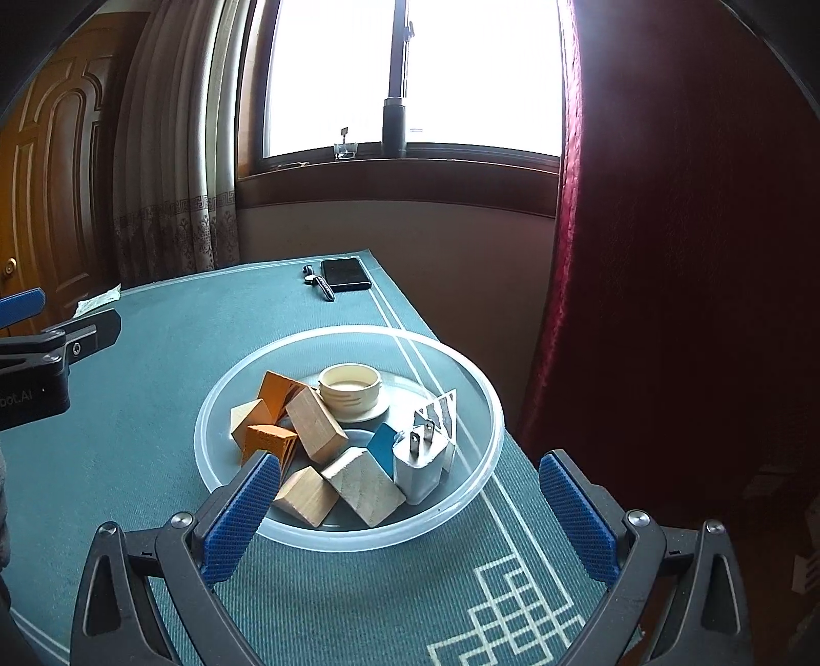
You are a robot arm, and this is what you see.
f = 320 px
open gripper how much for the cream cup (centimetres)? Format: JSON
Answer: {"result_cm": 4.8}
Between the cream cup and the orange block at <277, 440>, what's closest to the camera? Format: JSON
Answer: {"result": "orange block"}
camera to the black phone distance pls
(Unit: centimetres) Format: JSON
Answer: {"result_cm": 53.9}
